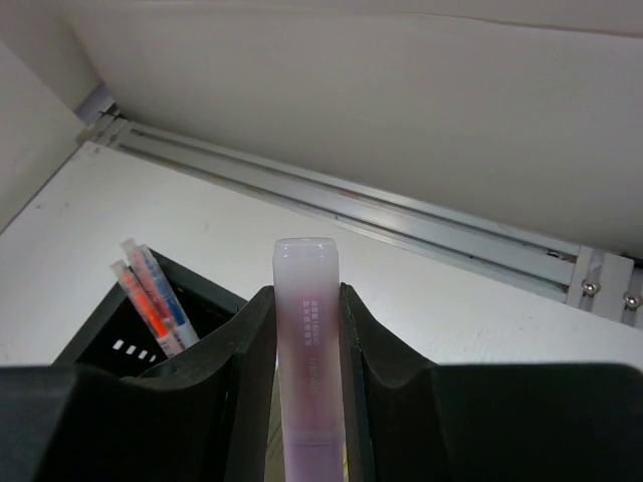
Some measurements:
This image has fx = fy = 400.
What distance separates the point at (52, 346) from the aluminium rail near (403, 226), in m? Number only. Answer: 0.371
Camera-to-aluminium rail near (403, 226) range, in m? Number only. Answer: 0.396
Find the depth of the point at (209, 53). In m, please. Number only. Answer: 0.420
